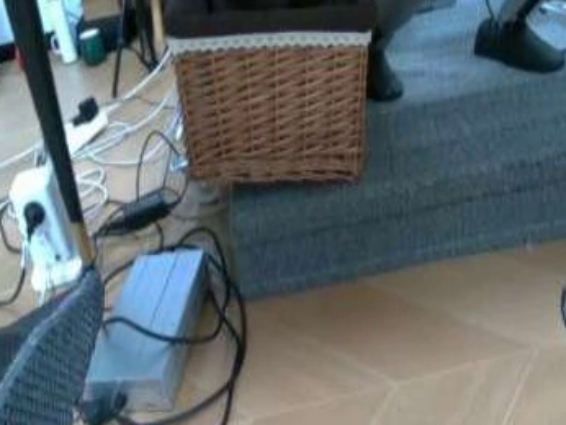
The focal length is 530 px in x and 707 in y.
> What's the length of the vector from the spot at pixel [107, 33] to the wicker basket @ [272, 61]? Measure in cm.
I'd say 161.3 cm.
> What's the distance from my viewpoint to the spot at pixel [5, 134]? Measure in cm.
The spot at pixel [5, 134] sits about 175.4 cm away.
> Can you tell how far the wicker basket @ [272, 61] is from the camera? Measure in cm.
I'd estimate 82.8 cm.
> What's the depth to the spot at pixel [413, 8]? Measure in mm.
Depth: 1021 mm.
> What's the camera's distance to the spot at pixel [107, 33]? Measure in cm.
I'd estimate 222.7 cm.
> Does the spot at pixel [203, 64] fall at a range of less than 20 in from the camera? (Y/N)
N
